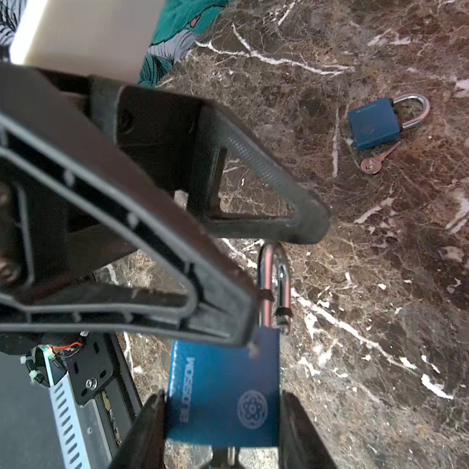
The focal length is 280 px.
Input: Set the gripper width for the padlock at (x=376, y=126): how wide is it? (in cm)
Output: 4.4 cm.
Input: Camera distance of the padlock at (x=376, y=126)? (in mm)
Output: 284 mm.
